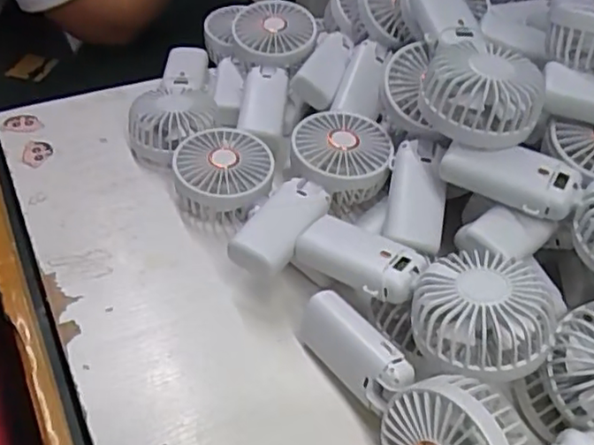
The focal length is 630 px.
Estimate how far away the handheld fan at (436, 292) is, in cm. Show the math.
Edges: (294, 255), (555, 323)
Actual size ~ 18.1 cm
Size in pixels = sqrt((555 - 294)**2 + (323 - 255)**2) = 270 px
Distance from the camera = focal length * actual size / size in pixels = 630 * 18.1 / 270 = 42.2 cm
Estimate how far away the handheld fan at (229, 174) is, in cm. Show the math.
Edges: (227, 127), (227, 234)
Actual size ~ 10.0 cm
Size in pixels = 234 - 127 = 107 px
Distance from the camera = focal length * actual size / size in pixels = 630 * 10.0 / 107 = 58.9 cm
